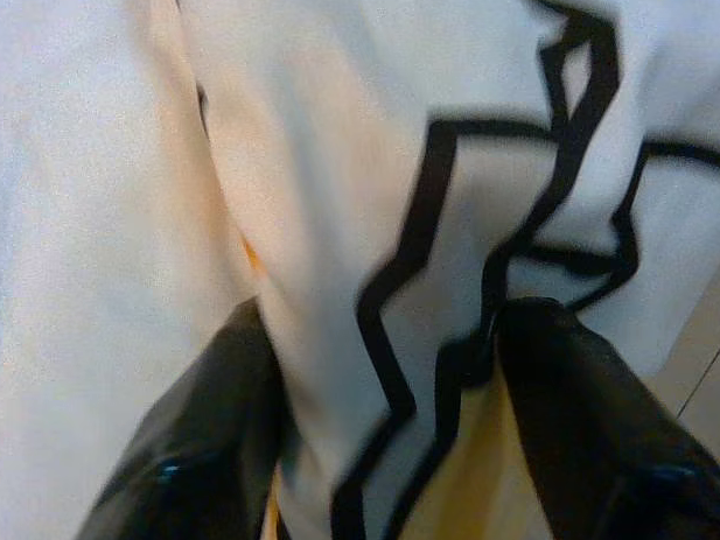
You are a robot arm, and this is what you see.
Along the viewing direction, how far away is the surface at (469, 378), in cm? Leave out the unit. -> 8.9
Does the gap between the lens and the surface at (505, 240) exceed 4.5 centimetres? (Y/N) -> Y
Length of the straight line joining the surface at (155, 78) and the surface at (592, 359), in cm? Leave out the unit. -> 9.8
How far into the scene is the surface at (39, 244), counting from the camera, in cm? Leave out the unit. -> 10.2
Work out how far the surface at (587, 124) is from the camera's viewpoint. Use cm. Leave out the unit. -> 8.0
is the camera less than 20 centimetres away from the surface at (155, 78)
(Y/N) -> Y
